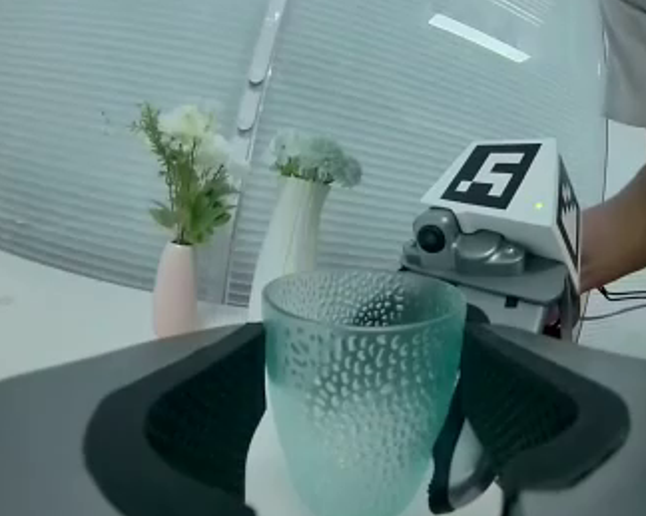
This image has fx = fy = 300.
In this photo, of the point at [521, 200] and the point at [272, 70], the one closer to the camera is the point at [521, 200].
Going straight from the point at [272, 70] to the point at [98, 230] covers 46.8 cm.
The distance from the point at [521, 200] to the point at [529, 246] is 2.5 cm.
